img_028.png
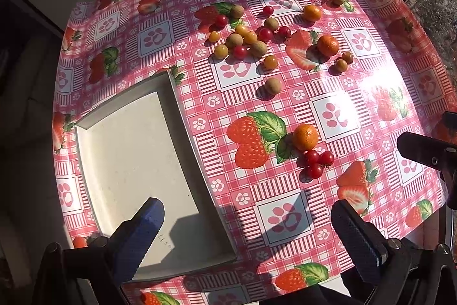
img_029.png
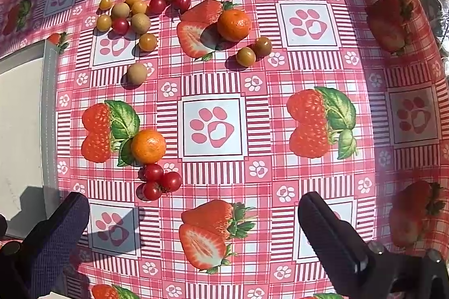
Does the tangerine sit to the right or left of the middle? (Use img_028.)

Right

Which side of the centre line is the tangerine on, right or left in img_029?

Left

